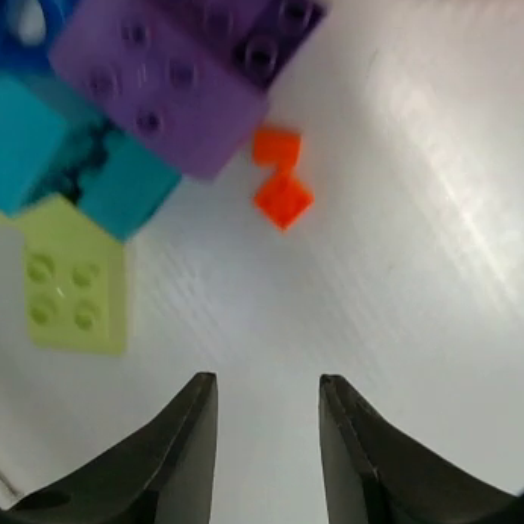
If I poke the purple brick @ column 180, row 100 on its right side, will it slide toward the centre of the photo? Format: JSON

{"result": "no"}

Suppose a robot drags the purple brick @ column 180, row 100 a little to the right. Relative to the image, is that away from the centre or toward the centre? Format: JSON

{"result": "toward the centre"}

